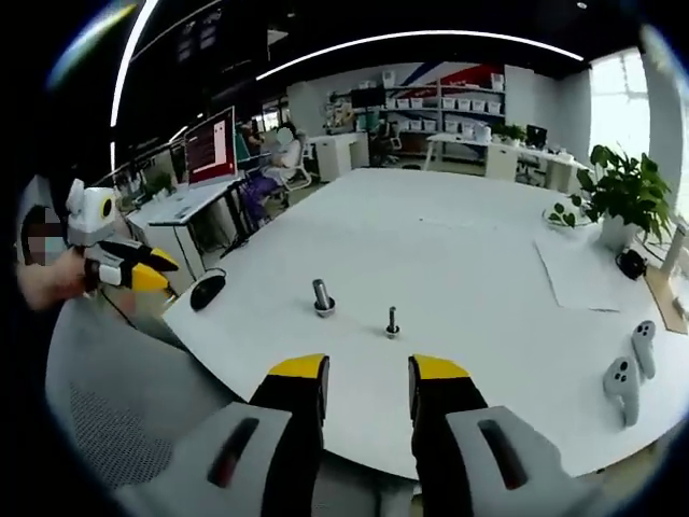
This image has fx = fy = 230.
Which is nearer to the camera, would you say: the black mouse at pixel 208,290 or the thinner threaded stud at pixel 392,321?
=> That's the thinner threaded stud.
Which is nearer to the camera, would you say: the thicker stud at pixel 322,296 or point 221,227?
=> That's the thicker stud at pixel 322,296.
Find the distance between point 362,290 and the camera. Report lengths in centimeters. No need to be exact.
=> Maybe 42 cm.
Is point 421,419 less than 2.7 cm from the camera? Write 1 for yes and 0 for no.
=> 0
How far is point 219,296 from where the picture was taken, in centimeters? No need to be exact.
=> Somewhere near 45 cm.
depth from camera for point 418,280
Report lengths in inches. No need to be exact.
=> That's 17 in.
